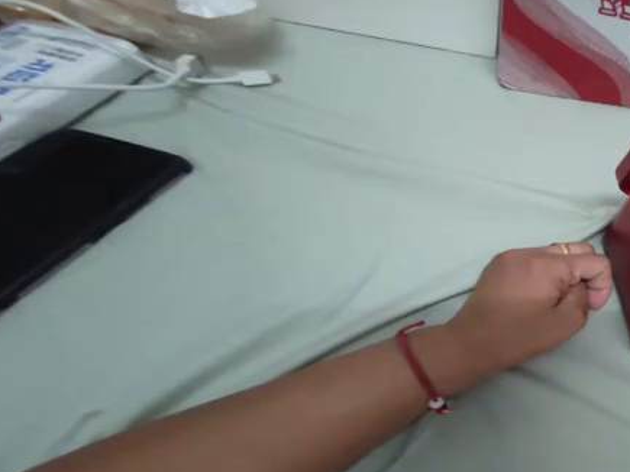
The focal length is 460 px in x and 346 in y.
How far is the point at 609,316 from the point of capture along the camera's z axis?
0.936ft

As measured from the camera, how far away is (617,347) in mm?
268

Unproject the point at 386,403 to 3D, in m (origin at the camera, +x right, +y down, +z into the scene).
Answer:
(0.026, 0.108, 0.248)

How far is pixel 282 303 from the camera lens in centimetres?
35.4

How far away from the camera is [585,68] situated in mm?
392

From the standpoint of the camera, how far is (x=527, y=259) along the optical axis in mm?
247

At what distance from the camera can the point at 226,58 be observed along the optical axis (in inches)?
19.61

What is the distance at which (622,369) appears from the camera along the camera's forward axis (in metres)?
0.258

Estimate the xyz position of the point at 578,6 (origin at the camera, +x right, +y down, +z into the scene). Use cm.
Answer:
(17.7, -24.7, 34.1)

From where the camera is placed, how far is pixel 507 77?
437 mm

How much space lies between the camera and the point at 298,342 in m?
0.334
